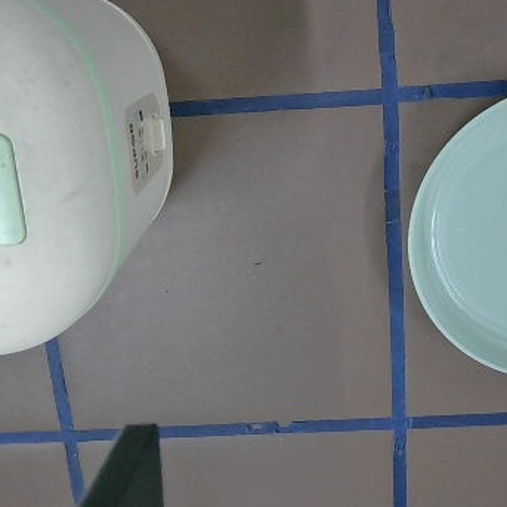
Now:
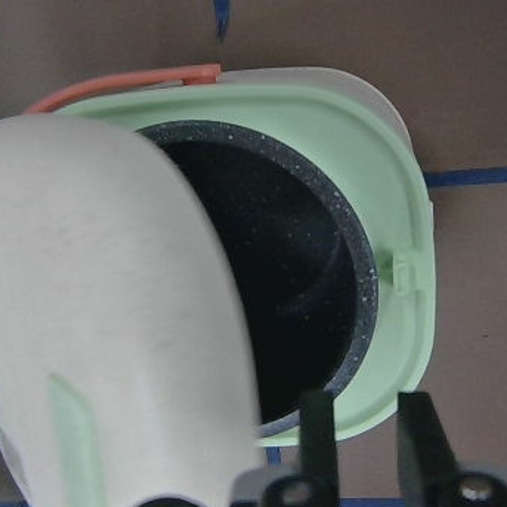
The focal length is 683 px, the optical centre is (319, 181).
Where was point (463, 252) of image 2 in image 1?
[232, 181]
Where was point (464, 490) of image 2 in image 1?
on the gripper
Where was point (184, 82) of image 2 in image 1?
out of view
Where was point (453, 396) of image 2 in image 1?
[230, 325]
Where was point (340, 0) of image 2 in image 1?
out of view
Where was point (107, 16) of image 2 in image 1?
out of view
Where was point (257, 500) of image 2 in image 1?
on the gripper
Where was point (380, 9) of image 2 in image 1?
out of view
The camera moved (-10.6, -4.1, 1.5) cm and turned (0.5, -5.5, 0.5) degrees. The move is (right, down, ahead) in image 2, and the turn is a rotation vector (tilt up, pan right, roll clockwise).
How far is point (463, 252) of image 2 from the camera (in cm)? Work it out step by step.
Match in image 1: (232, 181)
Lens distortion: small
Without the rotation = (232, 181) rotated by (-0.5, 5.5, -0.5) degrees = (298, 187)
Disparity in x = 298 - 463 = -165 px
Pixels from centre = 298 - 319 = -21 px
Depth = (focal length * move right - pixels from centre * move ahead) / disparity = (683 * (-10.6) - (-21) * 1.5) / (-165) = (-7239.8 - (-31.5)) / (-165) = -7208.3 / (-165) = 43.7 cm
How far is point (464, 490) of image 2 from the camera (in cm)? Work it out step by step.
Match in image 1: it moves with the camera, so can't triangulate
Depth: about 11.3 cm
